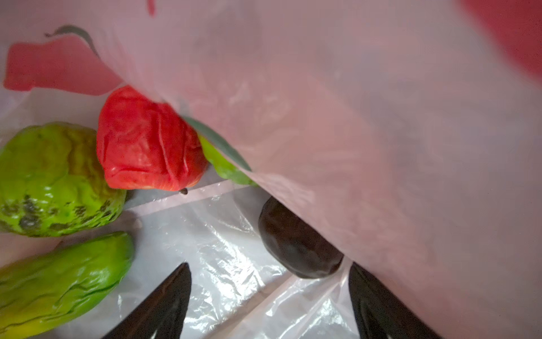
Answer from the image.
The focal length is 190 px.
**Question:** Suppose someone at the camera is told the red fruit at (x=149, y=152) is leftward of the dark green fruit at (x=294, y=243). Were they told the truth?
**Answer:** yes

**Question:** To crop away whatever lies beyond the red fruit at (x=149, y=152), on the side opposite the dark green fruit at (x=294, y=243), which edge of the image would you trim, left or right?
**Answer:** left

